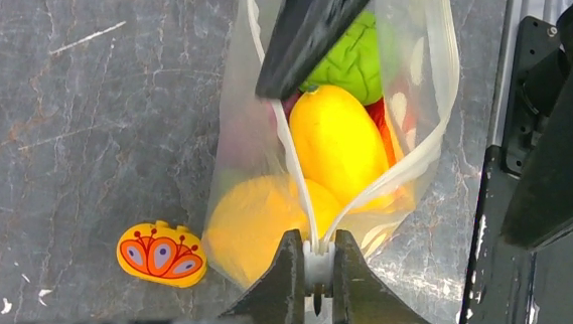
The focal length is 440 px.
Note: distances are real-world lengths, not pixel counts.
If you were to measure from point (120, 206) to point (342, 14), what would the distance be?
12.47 inches

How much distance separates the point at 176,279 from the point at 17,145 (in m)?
0.174

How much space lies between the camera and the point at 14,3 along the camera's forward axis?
40.7 centimetres

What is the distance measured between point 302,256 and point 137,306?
0.266 meters

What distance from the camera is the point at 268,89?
9.5 centimetres

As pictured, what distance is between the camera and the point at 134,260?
31.9 centimetres

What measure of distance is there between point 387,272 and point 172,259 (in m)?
0.180

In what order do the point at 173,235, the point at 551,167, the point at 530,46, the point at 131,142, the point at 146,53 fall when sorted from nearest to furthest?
the point at 551,167 < the point at 173,235 < the point at 131,142 < the point at 146,53 < the point at 530,46

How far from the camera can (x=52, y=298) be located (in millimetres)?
333

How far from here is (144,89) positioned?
0.398 meters

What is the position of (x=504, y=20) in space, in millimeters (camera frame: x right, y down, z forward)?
(251, -163, 487)

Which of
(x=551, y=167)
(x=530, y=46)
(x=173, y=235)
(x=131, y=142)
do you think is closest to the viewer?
(x=551, y=167)

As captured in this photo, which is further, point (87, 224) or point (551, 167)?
point (87, 224)

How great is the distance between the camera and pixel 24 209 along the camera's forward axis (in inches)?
13.84

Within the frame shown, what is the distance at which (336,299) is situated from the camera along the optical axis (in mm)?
87

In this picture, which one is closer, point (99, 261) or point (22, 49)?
point (99, 261)

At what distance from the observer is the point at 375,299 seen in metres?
0.084

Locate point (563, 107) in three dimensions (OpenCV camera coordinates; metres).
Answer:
(0.090, -0.018, 0.134)

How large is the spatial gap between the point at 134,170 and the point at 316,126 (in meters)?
0.184

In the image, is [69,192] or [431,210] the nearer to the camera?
[69,192]

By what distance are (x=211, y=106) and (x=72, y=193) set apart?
0.441 ft

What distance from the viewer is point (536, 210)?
125 mm

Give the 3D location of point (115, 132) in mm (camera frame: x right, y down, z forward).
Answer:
(-142, -24, 381)
